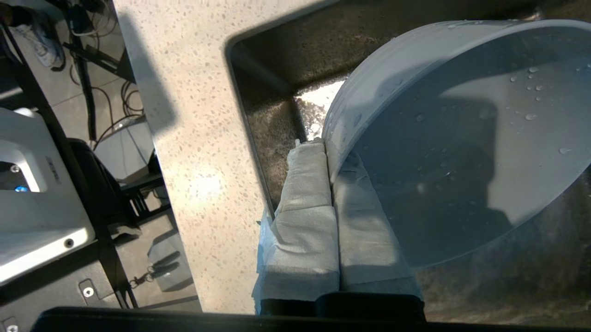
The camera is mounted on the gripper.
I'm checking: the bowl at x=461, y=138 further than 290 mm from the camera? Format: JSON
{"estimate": false}
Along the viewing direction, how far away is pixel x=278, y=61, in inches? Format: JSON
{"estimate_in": 14.2}
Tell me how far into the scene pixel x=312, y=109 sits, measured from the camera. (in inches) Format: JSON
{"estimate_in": 18.8}
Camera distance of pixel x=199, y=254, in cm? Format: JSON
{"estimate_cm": 30.6}
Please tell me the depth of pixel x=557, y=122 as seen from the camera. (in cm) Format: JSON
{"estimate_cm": 13.7}
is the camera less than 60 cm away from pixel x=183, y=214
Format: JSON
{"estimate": true}
